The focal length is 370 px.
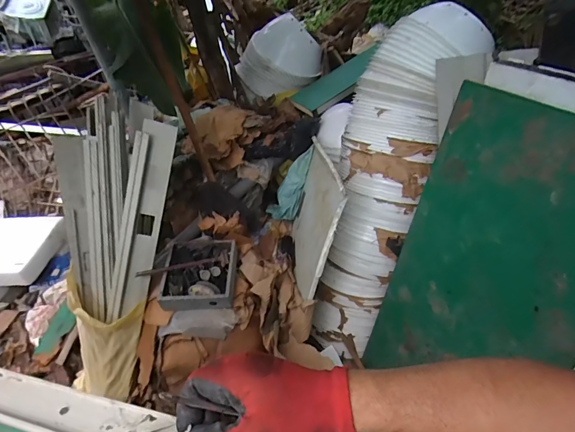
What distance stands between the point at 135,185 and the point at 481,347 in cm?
113.9

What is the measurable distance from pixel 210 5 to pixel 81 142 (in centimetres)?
90.8

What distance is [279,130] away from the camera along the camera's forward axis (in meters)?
1.61

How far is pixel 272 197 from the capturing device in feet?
5.89

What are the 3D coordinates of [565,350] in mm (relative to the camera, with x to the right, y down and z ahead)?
(629, 304, 799)

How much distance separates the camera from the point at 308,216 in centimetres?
154.8

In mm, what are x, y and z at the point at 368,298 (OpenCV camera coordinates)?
(320, 324, 1456)

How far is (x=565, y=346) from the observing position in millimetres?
800

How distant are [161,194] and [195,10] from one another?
3.043 ft

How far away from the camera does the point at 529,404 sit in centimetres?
28.7

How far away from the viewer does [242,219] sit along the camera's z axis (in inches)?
57.00

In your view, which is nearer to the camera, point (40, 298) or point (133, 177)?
point (133, 177)

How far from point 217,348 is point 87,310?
0.50m

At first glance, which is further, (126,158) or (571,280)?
(126,158)

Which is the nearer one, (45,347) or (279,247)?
(279,247)

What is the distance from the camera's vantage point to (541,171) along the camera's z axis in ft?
2.62

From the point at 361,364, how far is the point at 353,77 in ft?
4.11

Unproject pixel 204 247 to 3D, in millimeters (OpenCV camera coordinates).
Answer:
(-316, 123, 1469)

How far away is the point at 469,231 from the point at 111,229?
113.9 cm

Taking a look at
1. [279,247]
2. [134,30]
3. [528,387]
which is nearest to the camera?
[528,387]

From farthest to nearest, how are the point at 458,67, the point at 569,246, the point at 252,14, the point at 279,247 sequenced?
the point at 252,14 > the point at 279,247 > the point at 458,67 > the point at 569,246

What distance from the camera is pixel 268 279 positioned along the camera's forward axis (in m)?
1.42

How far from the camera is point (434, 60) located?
1.14 m
